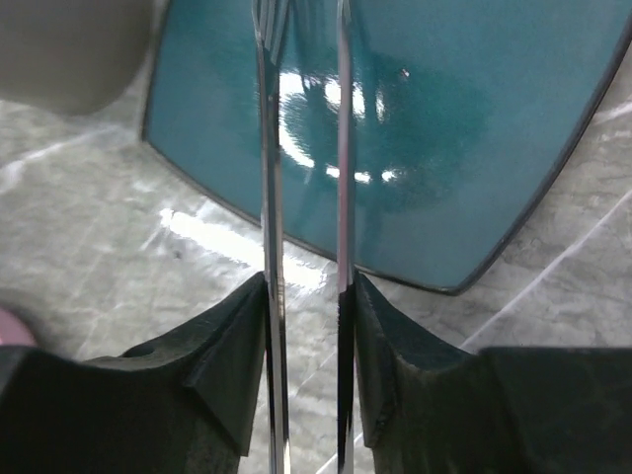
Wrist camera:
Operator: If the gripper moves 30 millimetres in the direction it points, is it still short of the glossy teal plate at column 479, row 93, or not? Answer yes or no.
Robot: yes
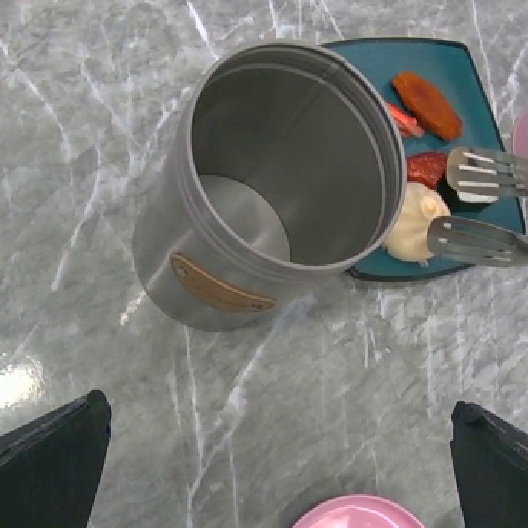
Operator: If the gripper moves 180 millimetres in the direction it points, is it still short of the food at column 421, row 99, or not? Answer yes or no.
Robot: yes
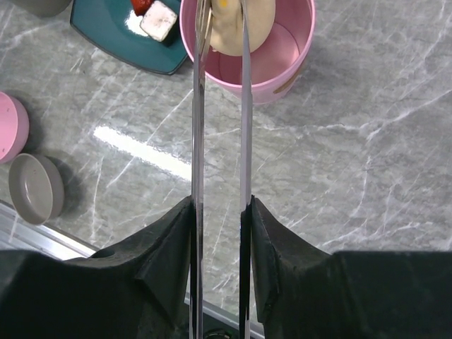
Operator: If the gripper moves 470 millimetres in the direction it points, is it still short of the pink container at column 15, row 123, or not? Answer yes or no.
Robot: no
